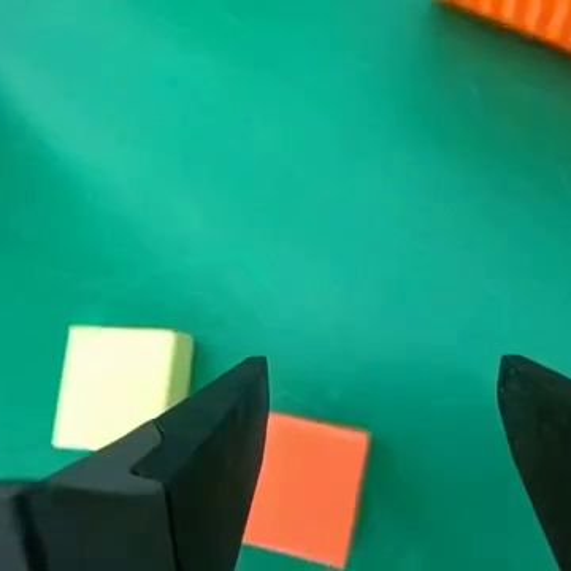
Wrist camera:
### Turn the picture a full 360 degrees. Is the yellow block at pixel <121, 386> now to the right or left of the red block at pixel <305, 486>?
left

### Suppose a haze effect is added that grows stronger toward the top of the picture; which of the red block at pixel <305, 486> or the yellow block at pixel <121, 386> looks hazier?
the yellow block

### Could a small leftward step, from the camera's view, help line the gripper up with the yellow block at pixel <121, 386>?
yes

